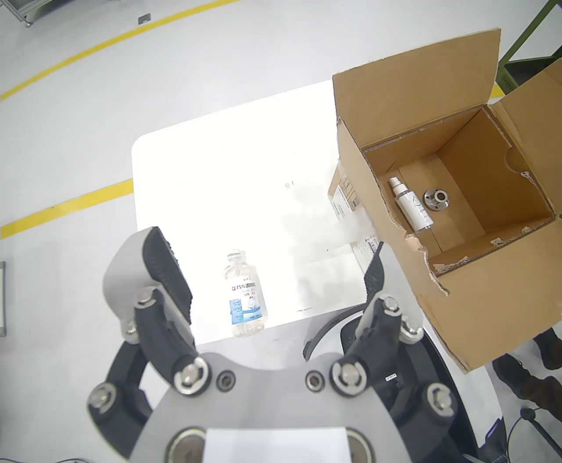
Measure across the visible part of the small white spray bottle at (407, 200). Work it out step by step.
Physical size ≈ 13.3 cm
Edges: (393, 177), (425, 229)
Size in pixels = √((425 − 393)² + (229 − 177)²) = 61 px
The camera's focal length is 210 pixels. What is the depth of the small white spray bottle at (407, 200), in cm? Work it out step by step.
Depth = focal length × physical size ÷ size in pixels = 210 × 13.3 ÷ 61 = 45.8 cm
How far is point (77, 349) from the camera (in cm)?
104.1
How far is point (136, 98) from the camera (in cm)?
128.6
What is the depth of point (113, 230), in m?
1.158
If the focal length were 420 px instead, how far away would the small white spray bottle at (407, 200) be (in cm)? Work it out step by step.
Depth = focal length × physical size ÷ size in pixels = 420 × 13.3 ÷ 61 = 91.6 cm
